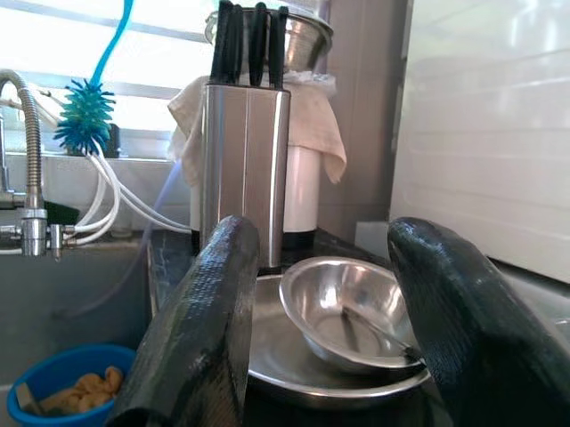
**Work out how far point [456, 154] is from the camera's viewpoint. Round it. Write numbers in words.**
Fifty-two centimetres.

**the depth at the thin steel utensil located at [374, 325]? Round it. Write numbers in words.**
Twenty-nine centimetres.

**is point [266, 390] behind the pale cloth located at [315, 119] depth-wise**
No.

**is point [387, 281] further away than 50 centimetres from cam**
No.

